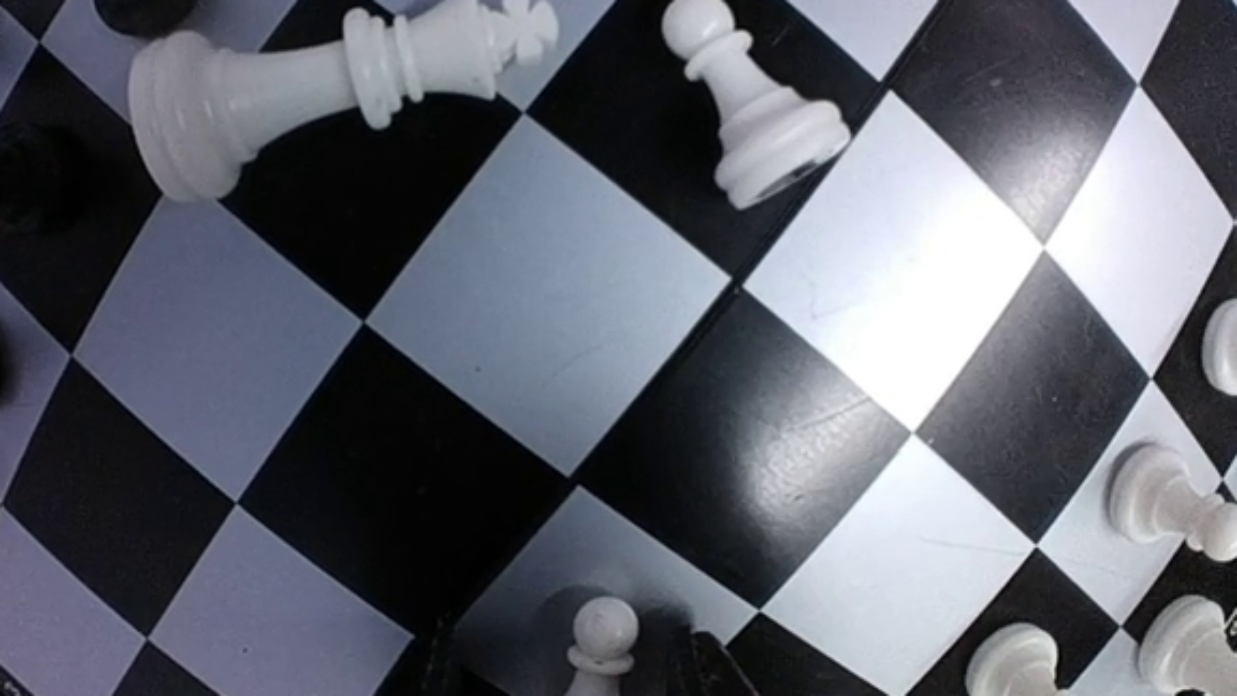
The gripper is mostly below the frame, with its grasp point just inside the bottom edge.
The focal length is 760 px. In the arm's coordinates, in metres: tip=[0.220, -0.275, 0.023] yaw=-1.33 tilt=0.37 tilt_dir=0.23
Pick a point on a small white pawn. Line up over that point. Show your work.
Small white pawn: at (1012, 675)
Where the gripper would land: (564, 666)
Offset right in the picture ~ 0.066 m
Offset up in the picture ~ -0.007 m
Picture right, in the arm's axes = (cos(yaw), sin(yaw)) = (cos(-1.33), sin(-1.33)) = (0.238, -0.971)
Picture up, in the arm's axes = (-sin(yaw), cos(yaw)) = (0.971, 0.238)
Move = offset right * picture right + offset up * picture up = 0.066 * (0.238, -0.971) + (-0.007) * (0.971, 0.238) = (0.009, -0.066) m
New position = tip + move = (0.220, -0.275) + (0.009, -0.066) = (0.229, -0.341) m
Length of the move = sqrt(0.009**2 + (-0.066)**2) = 0.067 m
Already lined up (within 0.02 m)? 0.067 >= 0.02, so no
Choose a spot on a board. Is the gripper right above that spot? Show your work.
Board: at (477, 370)
Where the gripper would land: (564, 666)
Offset right in the picture ~ -0.009 m
Offset up in the picture ~ 0.041 m
Picture right, in the arm's axes = (cos(yaw), sin(yaw)) = (cos(-1.33), sin(-1.33)) = (0.238, -0.971)
Picture up, in the arm's axes = (-sin(yaw), cos(yaw)) = (0.971, 0.238)
Move = offset right * picture right + offset up * picture up = -0.009 * (0.238, -0.971) + 0.041 * (0.971, 0.238) = (0.038, 0.018) m
New position = tip + move = (0.220, -0.275) + (0.038, 0.018) = (0.258, -0.257) m
Length of the move = sqrt(0.038**2 + 0.018**2) = 0.042 m
Lined up (within 0.02 m)? 0.042 >= 0.02, so no
